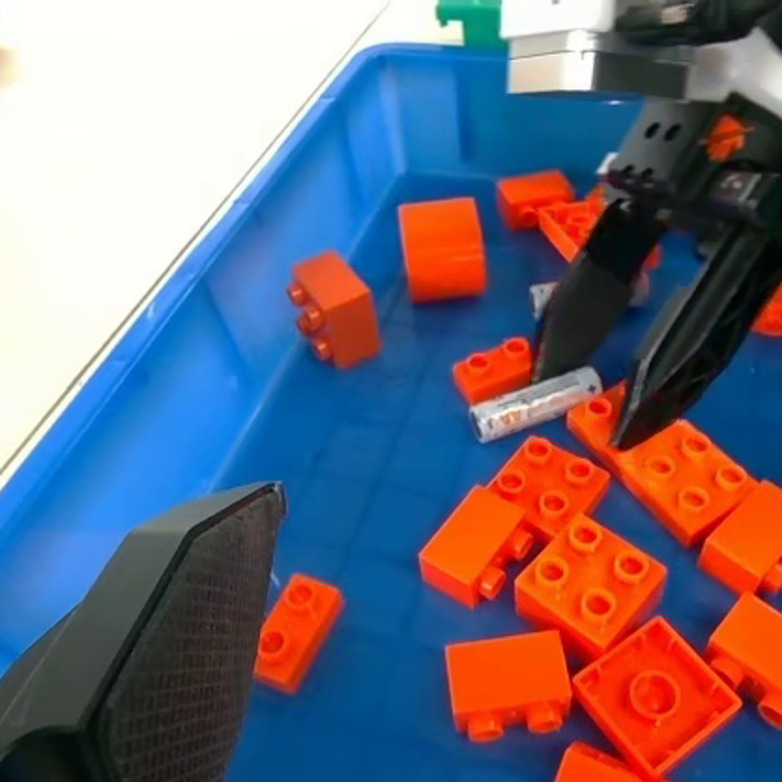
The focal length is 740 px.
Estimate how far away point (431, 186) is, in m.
0.34
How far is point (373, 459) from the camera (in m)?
0.24
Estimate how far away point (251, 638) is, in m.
0.09
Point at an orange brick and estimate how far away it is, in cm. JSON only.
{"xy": [771, 659], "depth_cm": 17.9}
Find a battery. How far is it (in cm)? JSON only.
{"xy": [547, 401], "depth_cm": 24.3}
